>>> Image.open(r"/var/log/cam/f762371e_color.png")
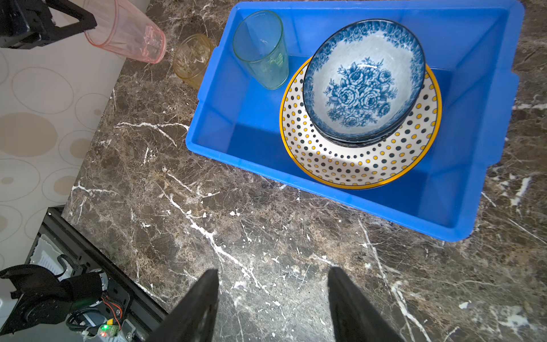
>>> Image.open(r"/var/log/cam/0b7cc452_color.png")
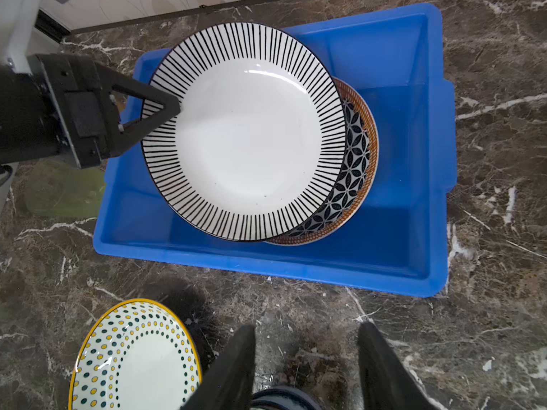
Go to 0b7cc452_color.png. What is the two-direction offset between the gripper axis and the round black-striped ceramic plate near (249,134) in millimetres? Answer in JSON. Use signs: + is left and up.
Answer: {"left_mm": 61, "up_mm": 26}
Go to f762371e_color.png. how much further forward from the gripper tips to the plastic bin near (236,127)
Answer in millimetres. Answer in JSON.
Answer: {"estimate_mm": 320}
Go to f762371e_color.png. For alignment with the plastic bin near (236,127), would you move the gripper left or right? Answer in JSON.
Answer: {"estimate": "left"}
